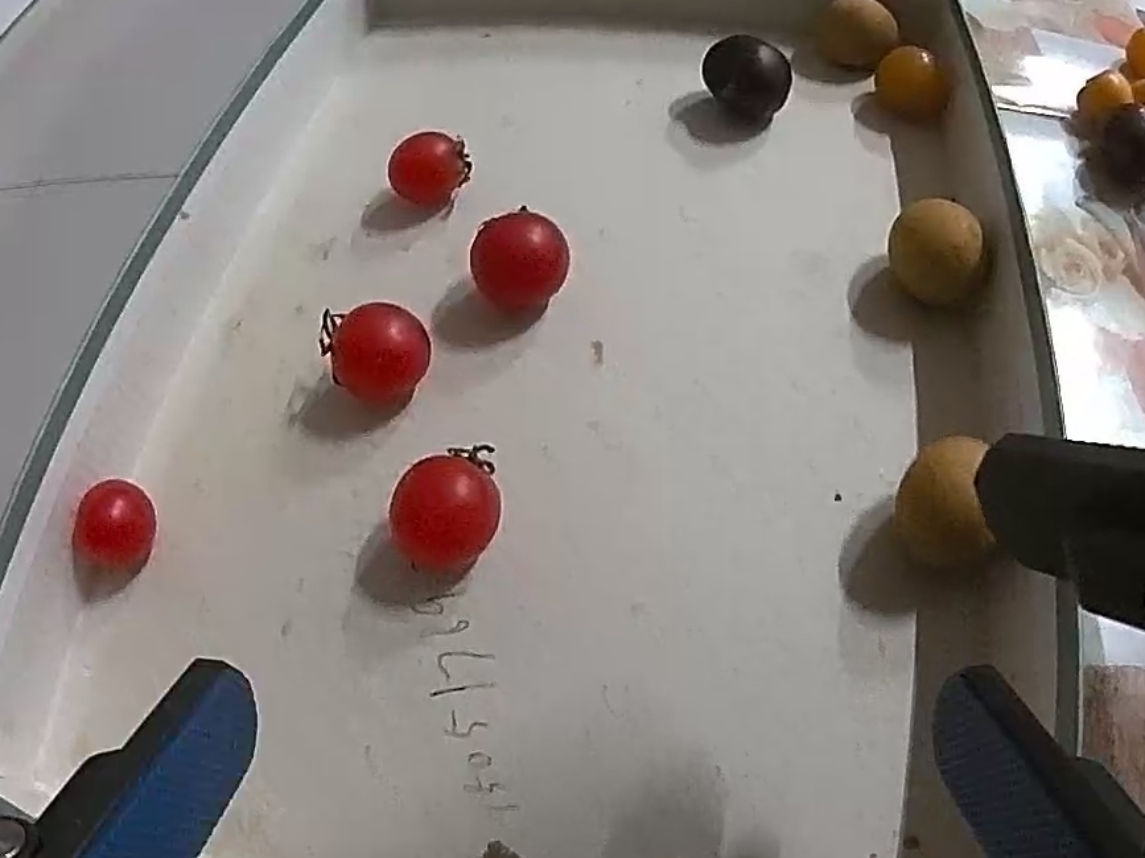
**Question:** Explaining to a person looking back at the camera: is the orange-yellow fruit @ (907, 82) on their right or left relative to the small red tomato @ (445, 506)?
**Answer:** left

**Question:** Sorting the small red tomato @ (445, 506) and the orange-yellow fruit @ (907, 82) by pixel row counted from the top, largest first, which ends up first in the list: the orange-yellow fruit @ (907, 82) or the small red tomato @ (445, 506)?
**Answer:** the small red tomato

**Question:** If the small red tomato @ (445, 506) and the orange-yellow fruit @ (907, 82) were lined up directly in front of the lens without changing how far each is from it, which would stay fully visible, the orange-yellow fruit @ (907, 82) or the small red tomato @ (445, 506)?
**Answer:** the small red tomato

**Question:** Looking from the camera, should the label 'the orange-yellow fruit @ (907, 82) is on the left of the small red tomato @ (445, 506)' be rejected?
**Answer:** yes

